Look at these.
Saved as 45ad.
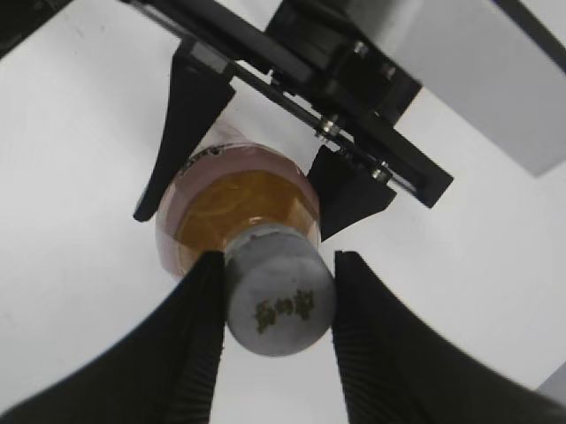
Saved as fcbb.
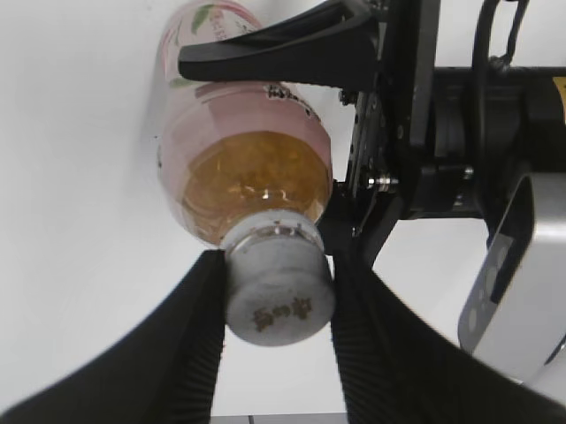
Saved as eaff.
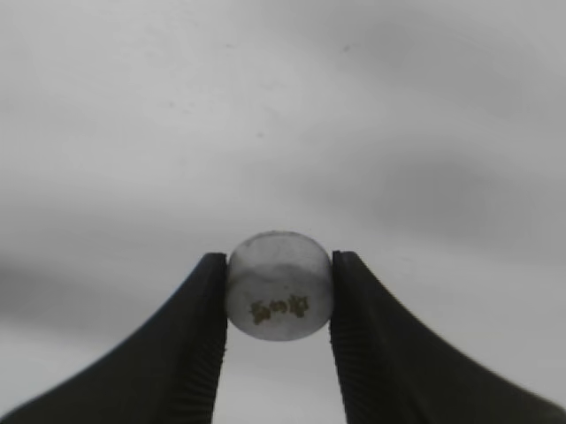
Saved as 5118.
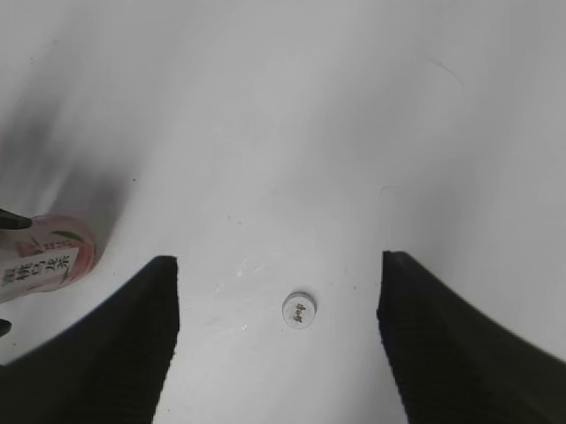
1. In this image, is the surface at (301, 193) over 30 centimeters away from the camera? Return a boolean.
true
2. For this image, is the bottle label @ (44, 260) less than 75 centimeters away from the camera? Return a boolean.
true
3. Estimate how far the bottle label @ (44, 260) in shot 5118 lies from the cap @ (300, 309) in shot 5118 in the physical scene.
21 centimeters
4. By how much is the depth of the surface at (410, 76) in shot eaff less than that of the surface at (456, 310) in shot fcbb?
29 centimeters
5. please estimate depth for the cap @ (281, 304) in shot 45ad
10 centimeters
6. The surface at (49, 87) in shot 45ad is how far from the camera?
27 centimeters
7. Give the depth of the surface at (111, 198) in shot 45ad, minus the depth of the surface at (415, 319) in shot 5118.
20 centimeters
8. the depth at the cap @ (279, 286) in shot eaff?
11 centimeters
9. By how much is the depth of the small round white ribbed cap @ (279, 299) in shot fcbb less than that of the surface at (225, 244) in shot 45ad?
3 centimeters
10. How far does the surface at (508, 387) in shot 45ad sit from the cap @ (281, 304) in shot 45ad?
5 centimeters
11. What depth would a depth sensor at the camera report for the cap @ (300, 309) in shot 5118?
39 centimeters
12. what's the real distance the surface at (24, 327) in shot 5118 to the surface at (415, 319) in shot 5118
42 centimeters
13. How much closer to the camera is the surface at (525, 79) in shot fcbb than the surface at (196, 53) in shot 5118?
24 centimeters
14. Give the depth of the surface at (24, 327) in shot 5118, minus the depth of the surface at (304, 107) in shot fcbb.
25 centimeters
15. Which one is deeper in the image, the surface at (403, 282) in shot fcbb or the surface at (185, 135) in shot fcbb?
the surface at (403, 282) in shot fcbb
